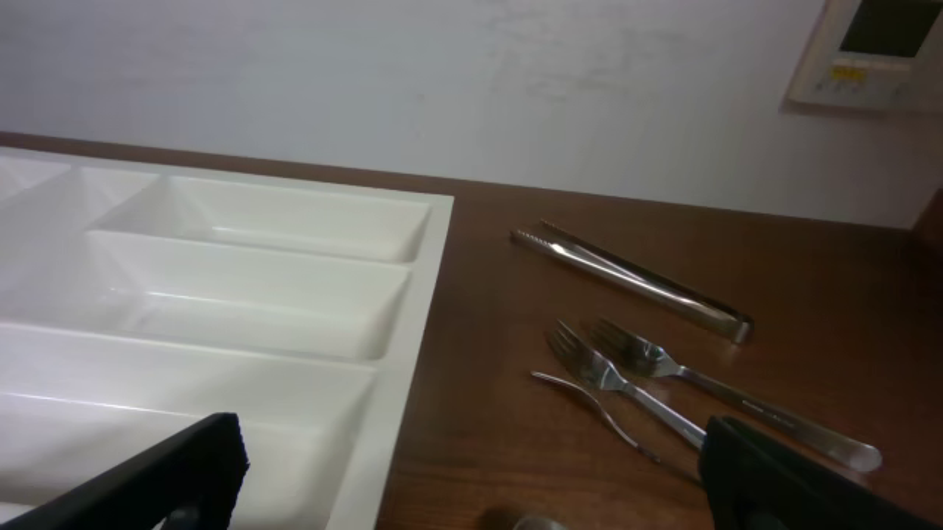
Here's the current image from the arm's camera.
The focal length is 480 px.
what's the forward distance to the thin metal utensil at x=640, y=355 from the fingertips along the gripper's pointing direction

215 millimeters

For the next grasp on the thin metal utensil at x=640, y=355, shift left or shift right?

Right

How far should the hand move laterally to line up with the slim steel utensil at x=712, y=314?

Right: 200 millimeters

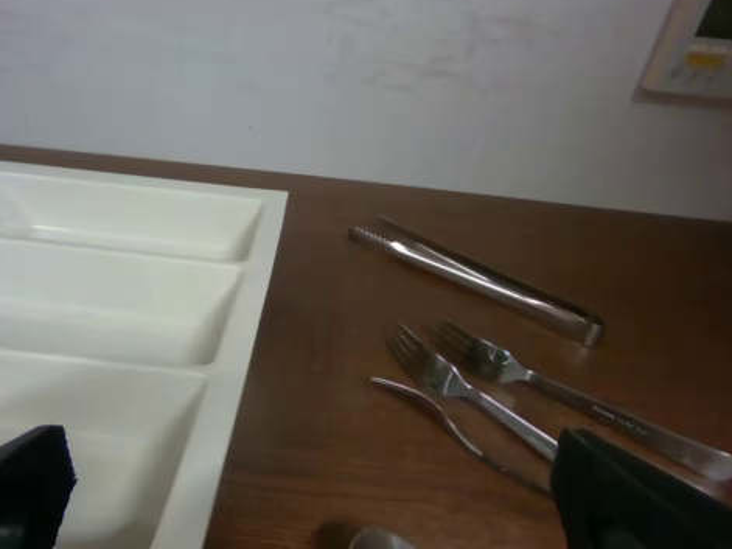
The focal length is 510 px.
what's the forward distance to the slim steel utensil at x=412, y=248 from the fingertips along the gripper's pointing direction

363 millimeters

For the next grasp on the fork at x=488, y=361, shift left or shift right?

Right

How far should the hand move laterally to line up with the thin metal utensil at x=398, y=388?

Right: 58 millimeters

